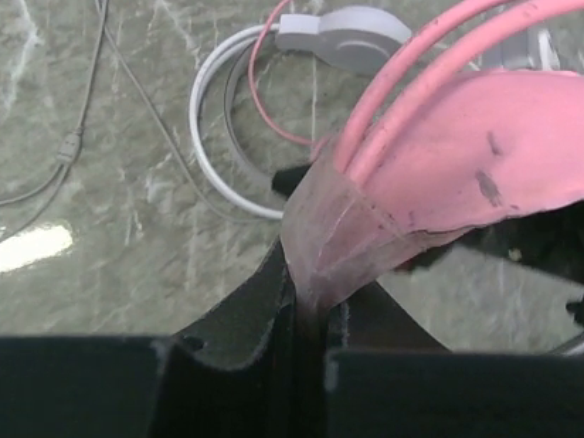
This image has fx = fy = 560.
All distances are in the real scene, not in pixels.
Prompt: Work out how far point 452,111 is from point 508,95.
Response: 1.3 centimeters

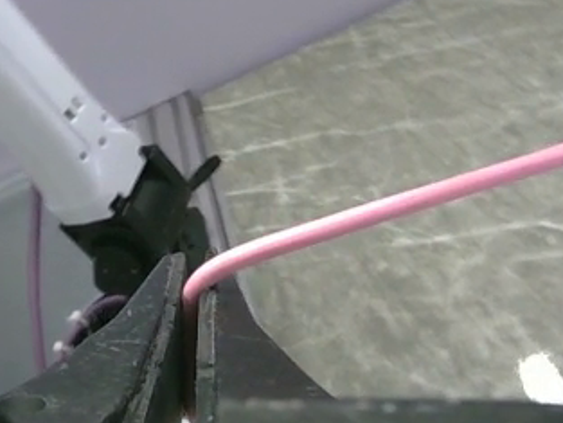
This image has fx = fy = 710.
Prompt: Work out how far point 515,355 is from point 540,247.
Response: 8.6 centimeters

